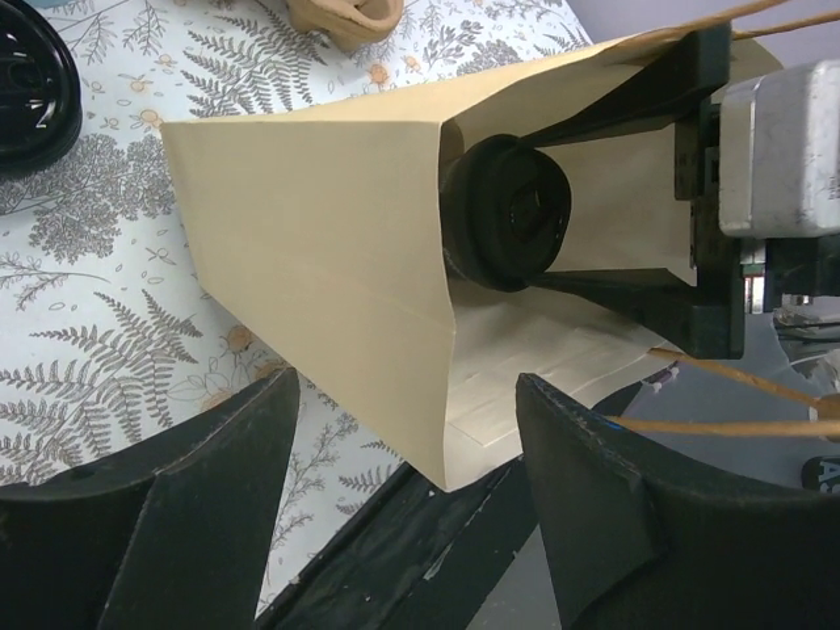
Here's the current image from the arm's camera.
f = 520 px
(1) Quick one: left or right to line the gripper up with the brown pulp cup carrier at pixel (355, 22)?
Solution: left
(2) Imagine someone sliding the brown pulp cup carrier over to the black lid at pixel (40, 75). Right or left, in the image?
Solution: left
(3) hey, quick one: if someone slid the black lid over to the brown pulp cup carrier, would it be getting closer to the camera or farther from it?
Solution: farther
